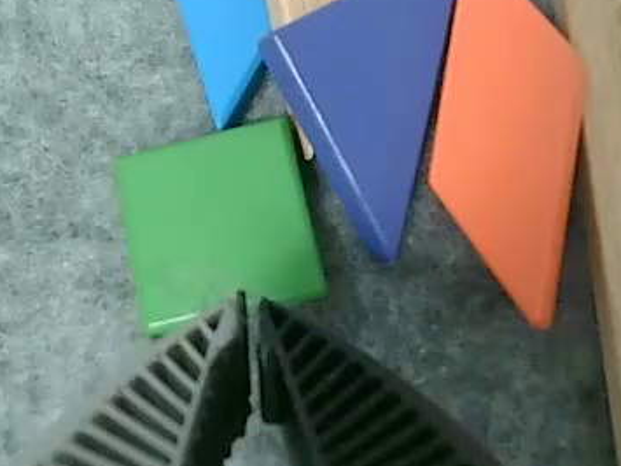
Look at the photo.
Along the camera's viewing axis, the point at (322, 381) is 10.6 centimetres out.
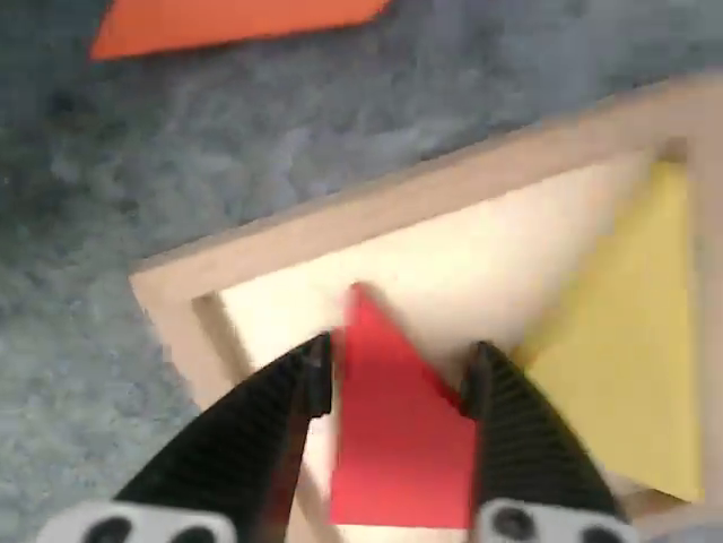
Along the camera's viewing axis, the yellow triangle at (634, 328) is 11.1 centimetres out.
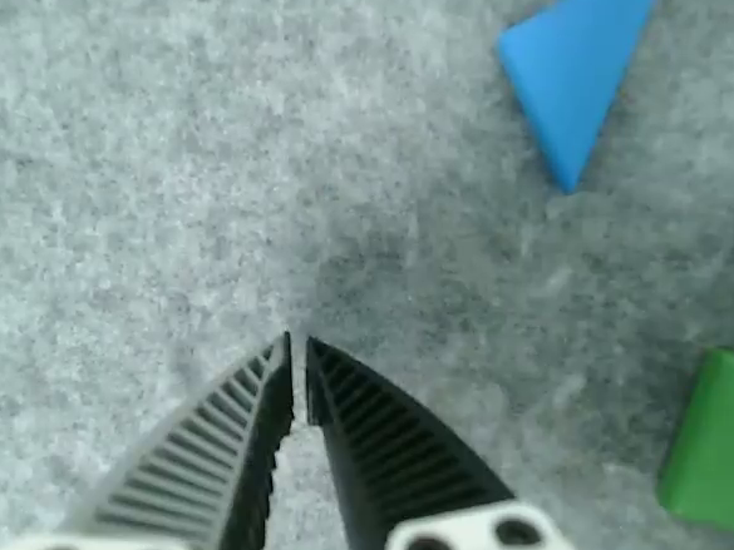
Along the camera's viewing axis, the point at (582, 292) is 12.3 centimetres out.
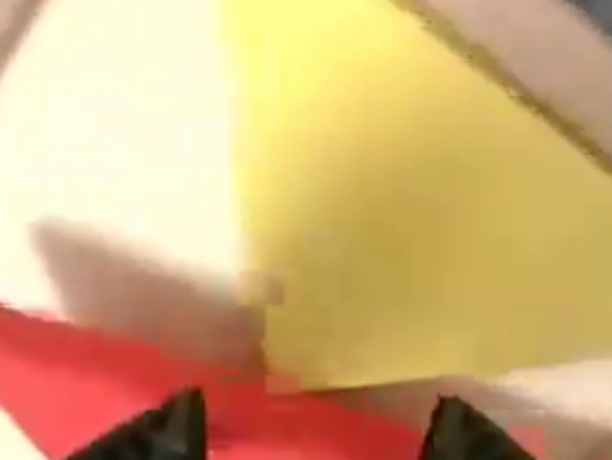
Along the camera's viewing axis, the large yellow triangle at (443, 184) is 11.9 centimetres out.
